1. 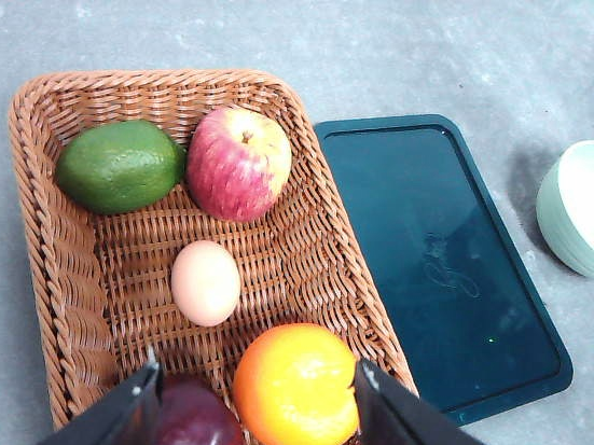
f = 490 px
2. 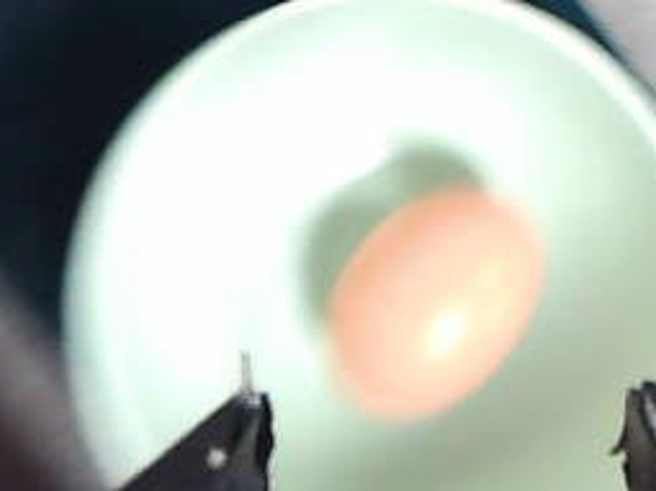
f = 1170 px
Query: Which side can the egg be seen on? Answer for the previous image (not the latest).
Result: left
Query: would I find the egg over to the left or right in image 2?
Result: right
